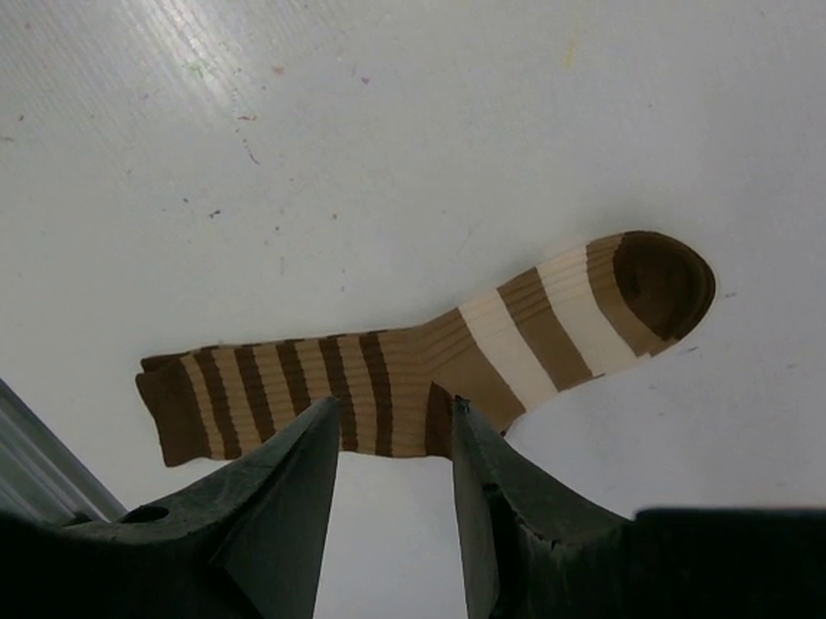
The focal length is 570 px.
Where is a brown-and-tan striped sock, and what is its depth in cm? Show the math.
Location: (611, 302)
Edges: (161, 443), (712, 298)
Size in pixels = sqrt((712 - 161)^2 + (443 - 298)^2) = 570 px
Real size ≈ 32.1 cm
Distance from the camera = focal length * real size / size in pixels = 570 * 32.1 / 570 = 32.1 cm
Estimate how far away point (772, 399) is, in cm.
32.8
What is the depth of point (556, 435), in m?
0.345
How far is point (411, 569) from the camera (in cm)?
39.7
